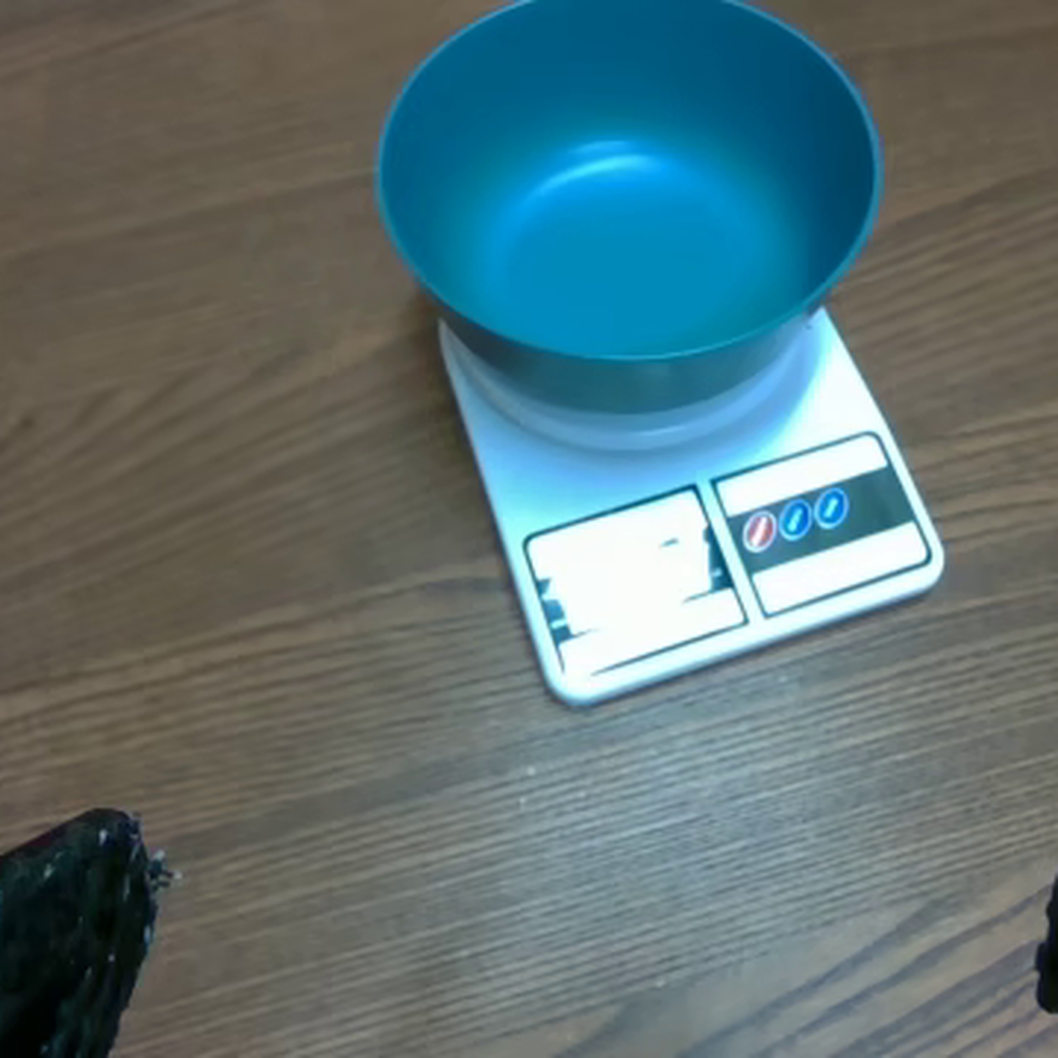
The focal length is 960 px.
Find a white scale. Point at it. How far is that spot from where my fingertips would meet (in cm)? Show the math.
Where the fingertips would meet: at (608, 868), depth ≈ 9.5 cm
White scale: at (715, 524), depth ≈ 34.9 cm
Ahead = object depth - fingertip depth = 34.9 - 9.5 = 25.4 cm
Right of the fingertips ≈ 3.7 cm
Down from the fingertips ≈ -3.6 cm
Distance = √(ahead² + right² + down²) = √(25.4² + 3.7² + (-3.6)²) = 25.9 cm
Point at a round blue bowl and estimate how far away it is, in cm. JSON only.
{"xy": [630, 148], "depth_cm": 39.0}
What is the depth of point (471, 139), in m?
0.357
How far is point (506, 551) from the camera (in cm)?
34.5
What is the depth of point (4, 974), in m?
0.075
